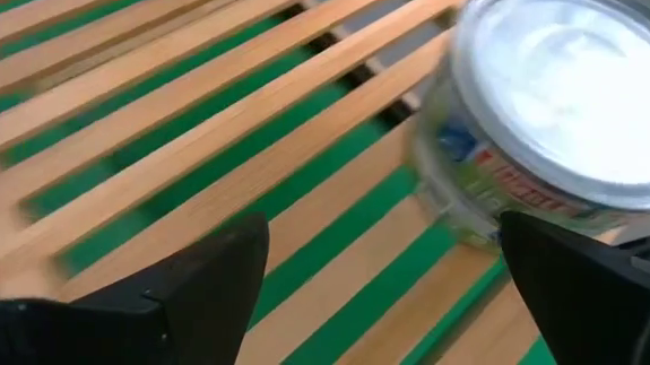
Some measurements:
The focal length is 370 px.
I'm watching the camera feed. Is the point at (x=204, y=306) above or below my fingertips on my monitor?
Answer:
below
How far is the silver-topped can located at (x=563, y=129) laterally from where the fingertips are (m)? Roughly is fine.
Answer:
0.06 m to the right
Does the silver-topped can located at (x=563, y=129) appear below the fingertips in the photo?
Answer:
no
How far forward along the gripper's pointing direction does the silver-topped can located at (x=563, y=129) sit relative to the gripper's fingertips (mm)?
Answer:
about 16 mm
